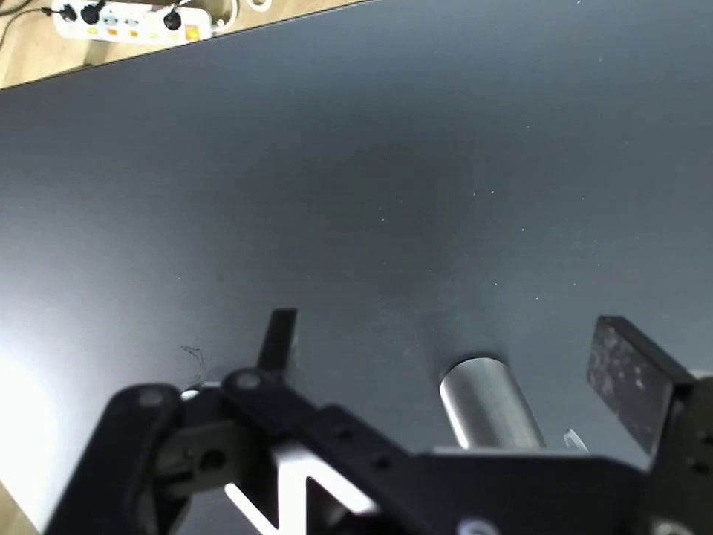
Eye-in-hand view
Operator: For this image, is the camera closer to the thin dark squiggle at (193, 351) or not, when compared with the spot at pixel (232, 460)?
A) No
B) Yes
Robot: A
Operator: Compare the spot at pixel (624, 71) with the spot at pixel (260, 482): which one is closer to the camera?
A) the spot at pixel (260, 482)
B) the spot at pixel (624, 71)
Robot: A
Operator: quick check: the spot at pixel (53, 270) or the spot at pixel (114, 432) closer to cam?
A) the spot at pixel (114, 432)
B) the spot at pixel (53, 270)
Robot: A
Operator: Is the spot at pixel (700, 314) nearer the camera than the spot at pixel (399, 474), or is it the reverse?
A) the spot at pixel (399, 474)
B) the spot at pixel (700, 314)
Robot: A
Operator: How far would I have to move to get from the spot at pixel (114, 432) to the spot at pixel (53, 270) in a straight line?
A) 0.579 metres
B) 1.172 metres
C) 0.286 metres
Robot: A
